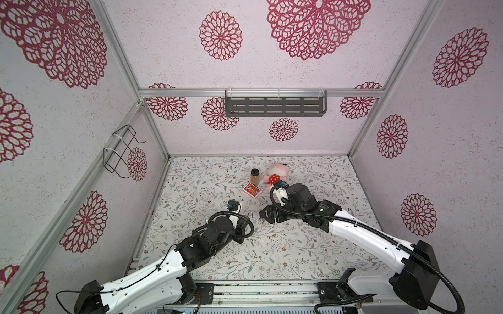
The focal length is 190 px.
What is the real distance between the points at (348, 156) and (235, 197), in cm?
77.7
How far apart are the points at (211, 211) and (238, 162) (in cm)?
35.9
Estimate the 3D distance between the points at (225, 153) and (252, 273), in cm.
73.7
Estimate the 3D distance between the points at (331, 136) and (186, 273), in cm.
105.4
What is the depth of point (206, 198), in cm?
103.4
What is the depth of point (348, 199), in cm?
103.3
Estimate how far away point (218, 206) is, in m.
1.01
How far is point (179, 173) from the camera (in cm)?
114.7
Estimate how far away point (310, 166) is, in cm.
118.4
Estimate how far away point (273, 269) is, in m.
0.81
